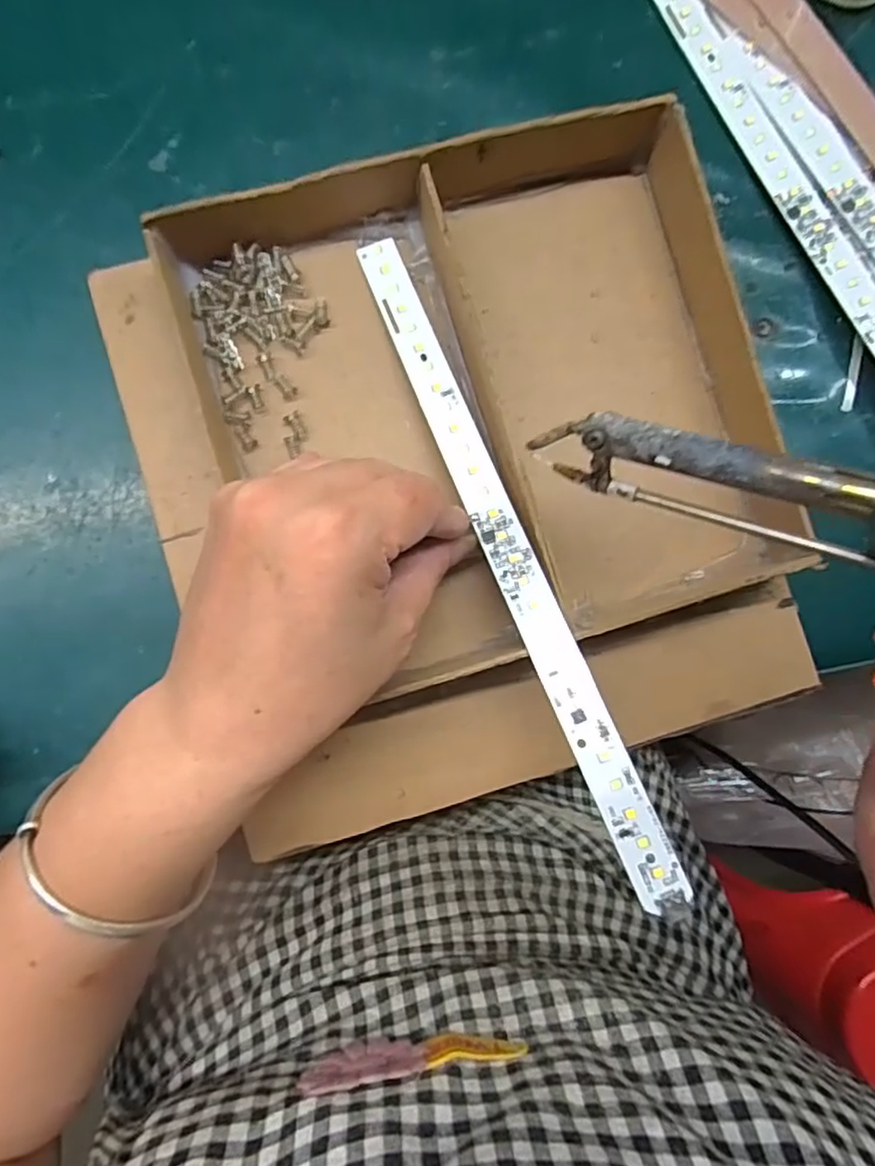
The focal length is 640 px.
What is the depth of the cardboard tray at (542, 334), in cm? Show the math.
Opposite edges: (216, 466), (744, 312)
Physical size: about 23.0 cm
Size in pixels = sqrt((744 - 216)^2 + (466 - 312)^2) = 550 px
Distance = focal length * physical size / size in pixels = 640 * 23.0 / 550 = 26.8 cm
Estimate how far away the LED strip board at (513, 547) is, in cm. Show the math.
Opposite edges: (365, 247), (674, 916)
Physical size: about 28.8 cm
Size in pixels = sqrt((674 - 365)^2 + (916 - 247)^2) = 737 px
Distance = focal length * physical size / size in pixels = 640 * 28.8 / 737 = 25.0 cm
